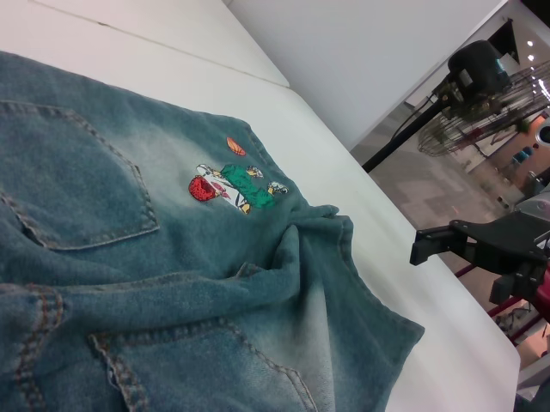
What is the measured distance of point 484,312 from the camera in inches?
33.26

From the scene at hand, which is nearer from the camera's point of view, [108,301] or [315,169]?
[108,301]

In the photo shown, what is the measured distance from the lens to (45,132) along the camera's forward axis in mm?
312

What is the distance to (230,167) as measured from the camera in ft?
1.48

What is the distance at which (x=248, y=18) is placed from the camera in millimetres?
1102

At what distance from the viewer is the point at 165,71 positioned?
60.7 centimetres

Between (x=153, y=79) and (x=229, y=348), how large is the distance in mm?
381

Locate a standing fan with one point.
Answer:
(481, 93)

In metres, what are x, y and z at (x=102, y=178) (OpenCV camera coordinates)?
(-0.100, -0.018, 0.315)

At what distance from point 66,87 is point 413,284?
50.9 cm

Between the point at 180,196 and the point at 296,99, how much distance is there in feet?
2.08

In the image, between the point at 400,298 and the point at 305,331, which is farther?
the point at 400,298

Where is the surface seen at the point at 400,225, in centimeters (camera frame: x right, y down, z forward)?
(21.5, 2.8, 85.6)

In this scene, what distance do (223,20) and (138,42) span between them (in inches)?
16.29

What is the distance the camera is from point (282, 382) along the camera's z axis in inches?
10.89

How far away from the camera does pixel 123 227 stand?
29.5cm

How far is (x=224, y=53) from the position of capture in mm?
838

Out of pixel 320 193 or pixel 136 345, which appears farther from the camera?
pixel 320 193
